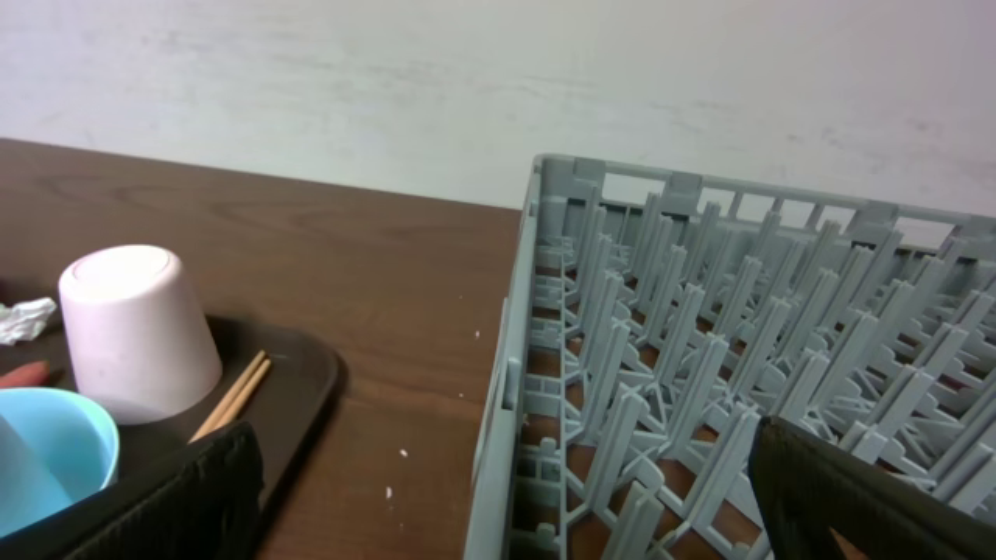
### Relative to the point where the closed fingertips meet, find the position of the cup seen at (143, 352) along the camera axes x right, y down, z forward. Give the answer in cm.
(-18.8, 0.5, 17.4)

### What would the camera-frame (x right, y down, z forward) coordinates of the carrot be, in cm, if you shifted the origin to the gripper's fingertips?
(-26.8, 2.2, 19.4)

